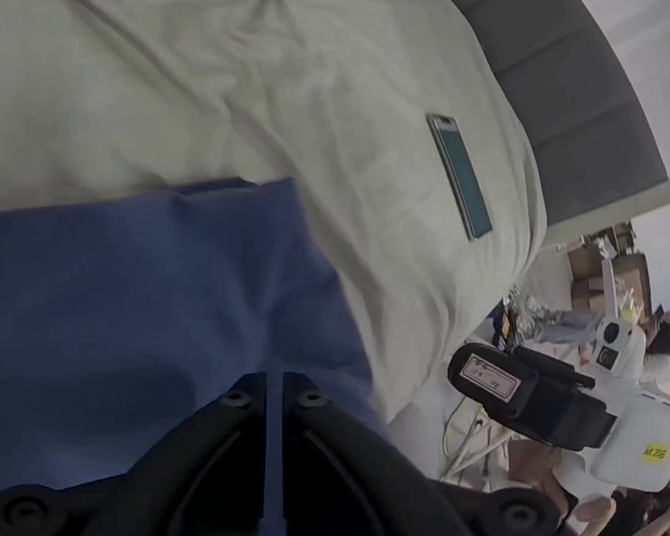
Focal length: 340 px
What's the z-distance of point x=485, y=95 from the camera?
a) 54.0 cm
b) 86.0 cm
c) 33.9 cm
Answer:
a)
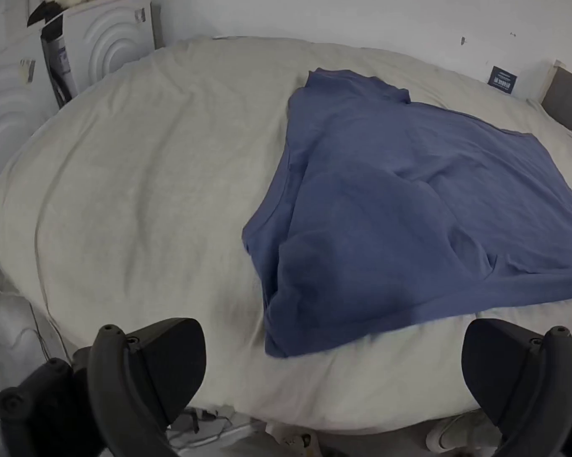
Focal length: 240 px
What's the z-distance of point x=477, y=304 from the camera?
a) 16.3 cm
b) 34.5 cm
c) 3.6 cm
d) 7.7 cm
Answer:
a)
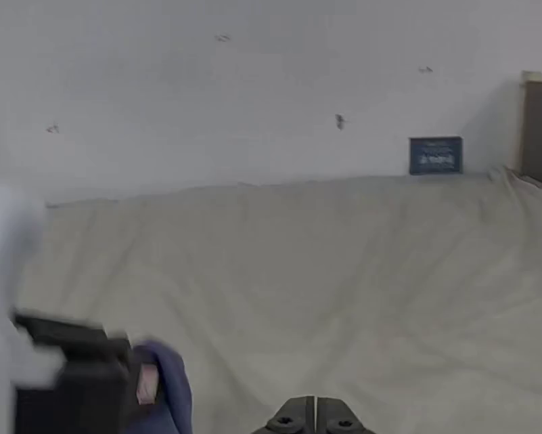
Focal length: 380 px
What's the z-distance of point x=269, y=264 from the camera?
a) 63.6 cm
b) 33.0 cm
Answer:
a)
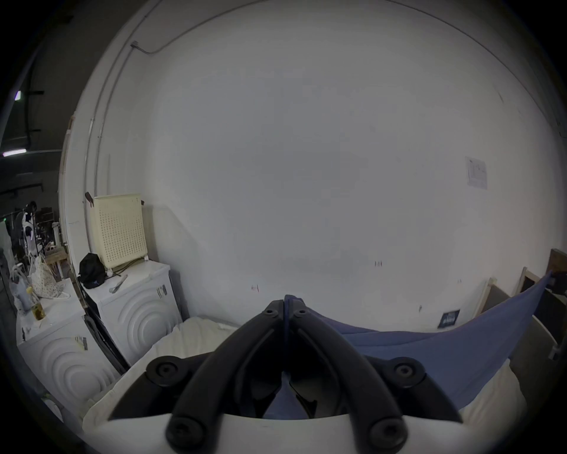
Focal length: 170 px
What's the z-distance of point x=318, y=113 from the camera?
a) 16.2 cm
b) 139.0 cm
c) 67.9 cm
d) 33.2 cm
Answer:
c)
